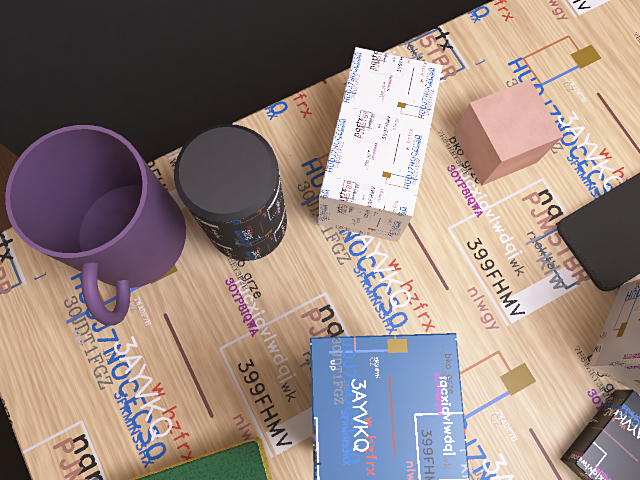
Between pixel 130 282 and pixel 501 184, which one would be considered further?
pixel 501 184

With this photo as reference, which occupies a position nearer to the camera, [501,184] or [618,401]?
[618,401]

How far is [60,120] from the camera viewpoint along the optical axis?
77.7 centimetres

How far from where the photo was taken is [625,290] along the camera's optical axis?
443 mm

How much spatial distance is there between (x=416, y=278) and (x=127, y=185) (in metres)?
0.253

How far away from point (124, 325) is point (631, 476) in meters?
0.394

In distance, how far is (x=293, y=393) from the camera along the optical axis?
433 mm

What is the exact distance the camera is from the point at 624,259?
1.490 ft

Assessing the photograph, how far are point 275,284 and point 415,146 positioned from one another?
15.7cm

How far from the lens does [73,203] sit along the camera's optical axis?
0.439 meters

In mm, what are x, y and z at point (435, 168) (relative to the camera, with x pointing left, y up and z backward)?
(-100, 62, -481)

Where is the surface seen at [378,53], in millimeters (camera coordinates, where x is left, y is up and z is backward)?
(-44, 142, -423)

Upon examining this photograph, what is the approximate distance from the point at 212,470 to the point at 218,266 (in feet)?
0.511

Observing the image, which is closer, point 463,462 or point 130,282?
point 463,462

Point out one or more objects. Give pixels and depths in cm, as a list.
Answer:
- can (233,190): 34.6 cm
- mug (91,207): 46.5 cm

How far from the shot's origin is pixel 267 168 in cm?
34.9

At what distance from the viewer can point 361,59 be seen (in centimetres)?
42.2

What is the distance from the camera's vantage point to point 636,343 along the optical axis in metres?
0.386
